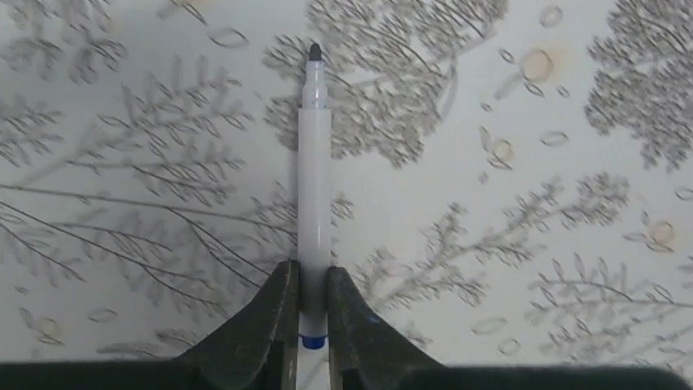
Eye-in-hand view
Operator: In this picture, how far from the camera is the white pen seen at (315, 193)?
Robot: About 14.1 cm.
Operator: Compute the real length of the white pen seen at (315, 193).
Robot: About 9.0 cm.
